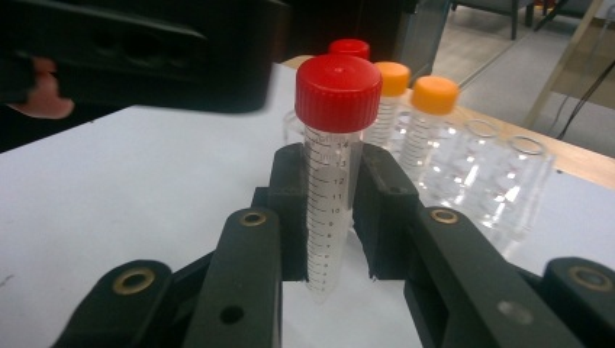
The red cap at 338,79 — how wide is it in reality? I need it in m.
around 0.018m
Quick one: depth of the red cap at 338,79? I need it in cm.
around 6.8cm
